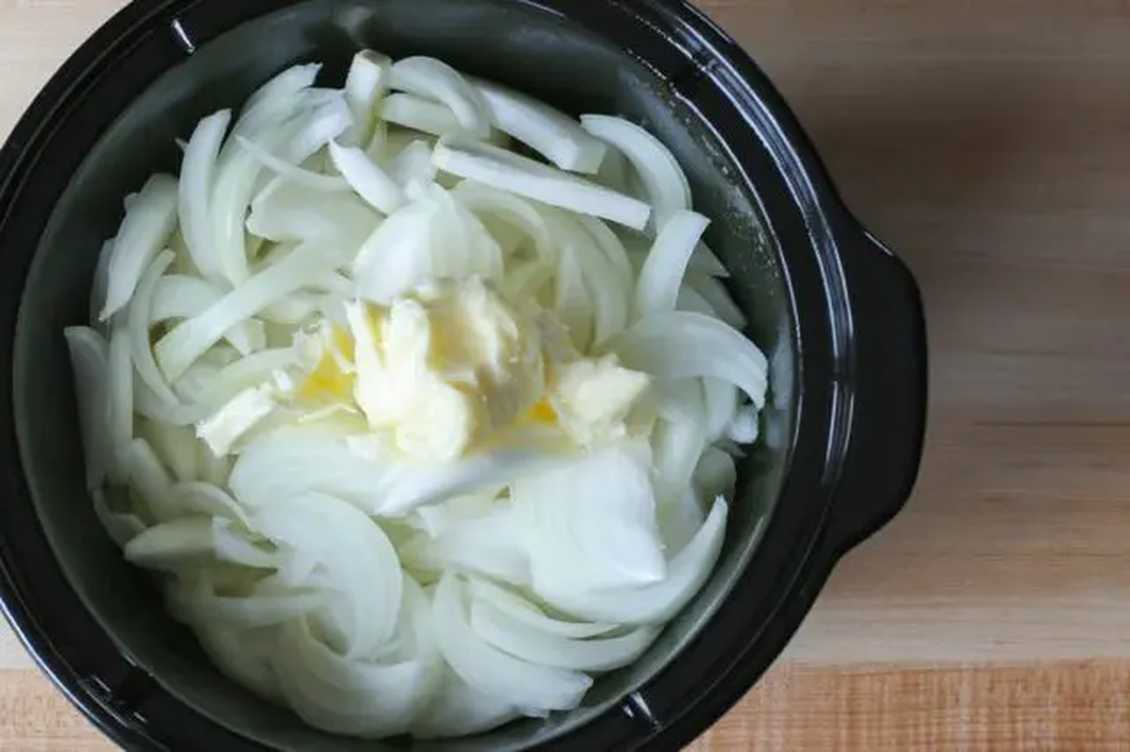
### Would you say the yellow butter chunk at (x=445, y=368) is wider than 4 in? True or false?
false

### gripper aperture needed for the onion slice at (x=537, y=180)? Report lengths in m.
0.010 m

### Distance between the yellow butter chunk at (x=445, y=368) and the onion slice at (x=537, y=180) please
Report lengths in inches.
2.8 in

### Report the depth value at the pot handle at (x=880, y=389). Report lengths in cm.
63.7 cm

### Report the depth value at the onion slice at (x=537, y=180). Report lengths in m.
0.679 m

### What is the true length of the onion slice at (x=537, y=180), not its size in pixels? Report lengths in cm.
6.5 cm

